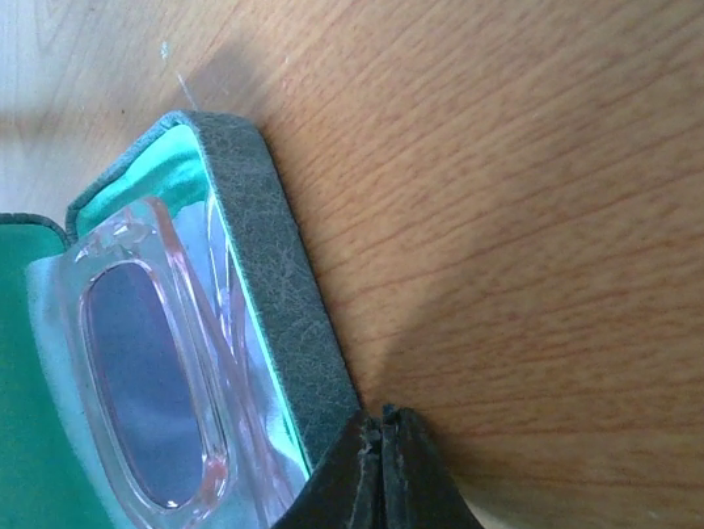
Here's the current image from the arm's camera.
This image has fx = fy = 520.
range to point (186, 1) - 11.5cm
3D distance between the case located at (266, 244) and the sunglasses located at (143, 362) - 5.1cm
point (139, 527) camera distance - 12.9cm
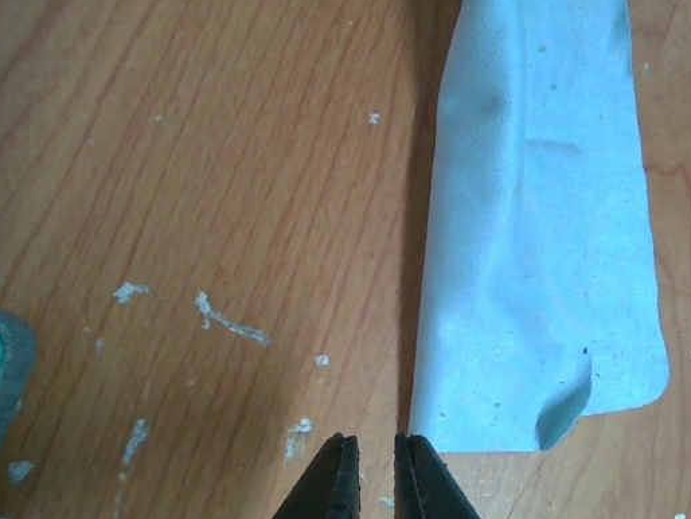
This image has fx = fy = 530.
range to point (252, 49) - 13.6cm
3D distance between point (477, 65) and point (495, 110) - 1.3cm
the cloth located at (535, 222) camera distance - 14.4cm
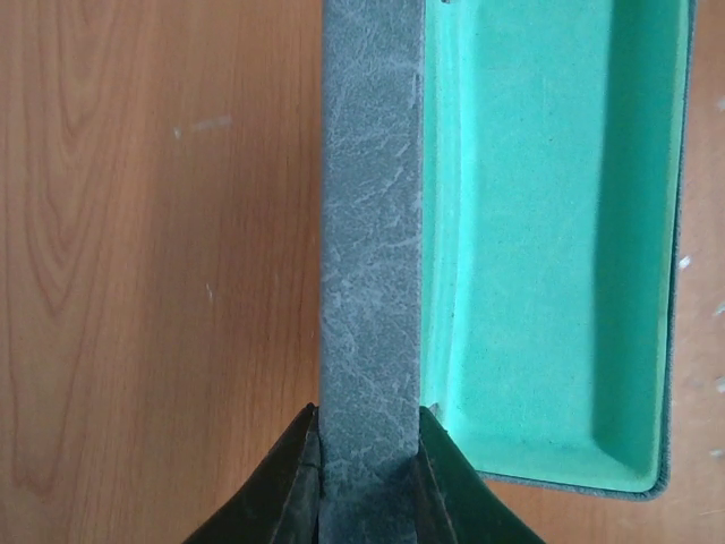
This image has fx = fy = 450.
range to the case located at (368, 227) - 7.4cm
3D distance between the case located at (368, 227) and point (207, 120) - 20.1cm
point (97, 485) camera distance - 22.6cm
